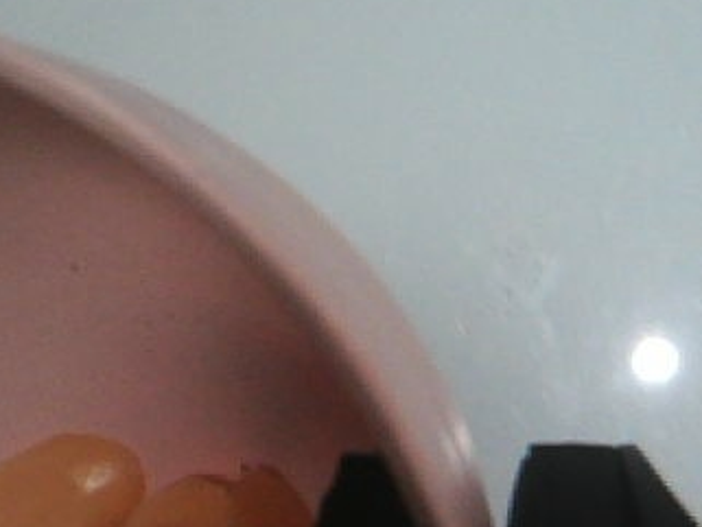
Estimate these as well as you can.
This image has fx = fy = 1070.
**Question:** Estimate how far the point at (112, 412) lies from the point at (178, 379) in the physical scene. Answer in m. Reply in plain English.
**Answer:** The Euclidean distance from the point at (178, 379) to the point at (112, 412) measures 0.012 m.

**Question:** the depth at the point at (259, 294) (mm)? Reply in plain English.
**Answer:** The distance from the camera to the point at (259, 294) is 153 mm.

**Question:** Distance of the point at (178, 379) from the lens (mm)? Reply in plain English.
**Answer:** The estimated depth of the point at (178, 379) from the camera is 161 mm.

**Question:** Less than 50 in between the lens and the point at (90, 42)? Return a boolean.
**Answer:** True

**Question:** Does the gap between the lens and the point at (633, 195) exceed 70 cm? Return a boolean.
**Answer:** False

